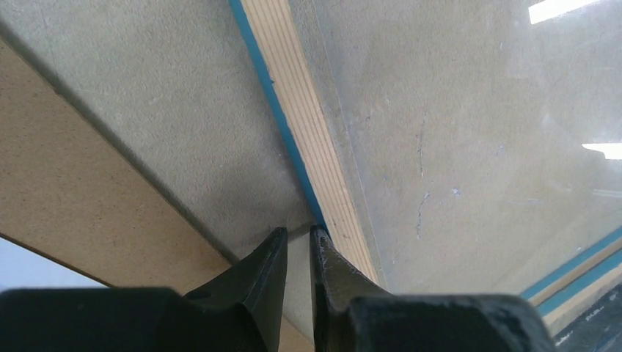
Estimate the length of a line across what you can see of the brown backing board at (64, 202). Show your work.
Real size: about 4.6 cm
Opposite edges: (24, 244), (116, 151)
Size in pixels = sqrt((116 - 24)^2 + (244 - 151)^2) = 131 px
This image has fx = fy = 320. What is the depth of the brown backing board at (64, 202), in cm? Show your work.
Distance from the camera = focal length * real size / size in pixels = 320 * 4.6 / 131 = 11.2 cm
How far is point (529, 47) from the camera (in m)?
0.167
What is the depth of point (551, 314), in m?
0.282
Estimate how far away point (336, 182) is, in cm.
14.3
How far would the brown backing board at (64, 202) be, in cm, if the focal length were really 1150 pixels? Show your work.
Distance from the camera = focal length * real size / size in pixels = 1150 * 4.6 / 131 = 40.4 cm
